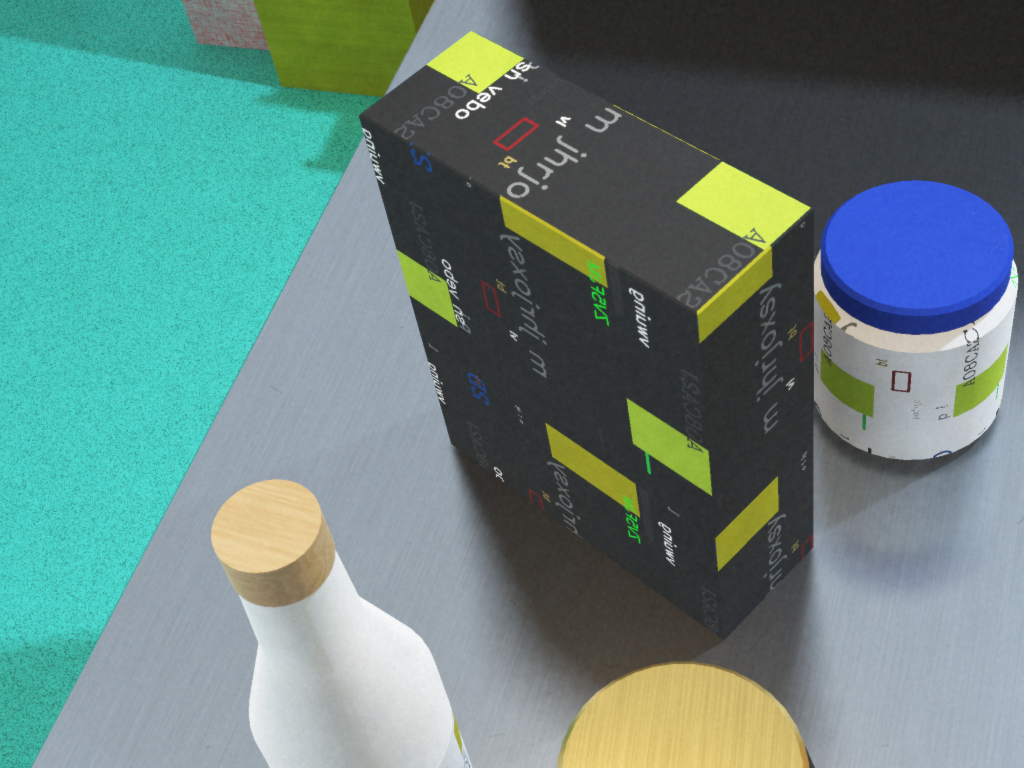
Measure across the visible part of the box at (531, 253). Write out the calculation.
True size ≈ 21.0 cm
Endpoints: (363, 132), (813, 457)
Size in pixels = √((813 - 363)² + (457 - 132)²) = 555 px
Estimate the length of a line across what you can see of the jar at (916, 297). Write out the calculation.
True size ≈ 11.7 cm
Endpoints: (916, 181), (916, 459)
Size in pixels = 459 - 181 = 278 px
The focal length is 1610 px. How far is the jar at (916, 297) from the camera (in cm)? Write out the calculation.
Distance = focal length · true size / size in pixels = 1610 · 11.7 / 278 = 67.8 cm
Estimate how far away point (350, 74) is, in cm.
218.3
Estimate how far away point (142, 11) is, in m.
2.411
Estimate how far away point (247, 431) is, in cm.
75.6
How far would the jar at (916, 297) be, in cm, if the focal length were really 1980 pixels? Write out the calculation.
Distance = focal length · true size / size in pixels = 1980 · 11.7 / 278 = 83.3 cm
